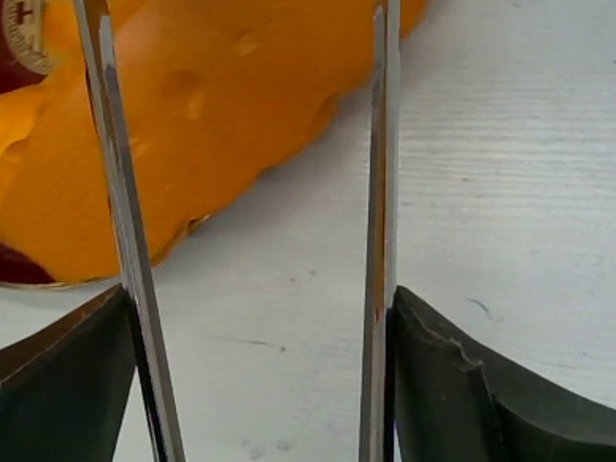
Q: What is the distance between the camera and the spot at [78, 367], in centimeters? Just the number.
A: 10.5
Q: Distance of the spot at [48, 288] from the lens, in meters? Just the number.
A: 0.317
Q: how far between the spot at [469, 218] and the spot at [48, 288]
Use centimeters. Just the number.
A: 21.3
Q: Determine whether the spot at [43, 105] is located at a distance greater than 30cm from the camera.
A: no
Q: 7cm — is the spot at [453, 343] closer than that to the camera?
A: no
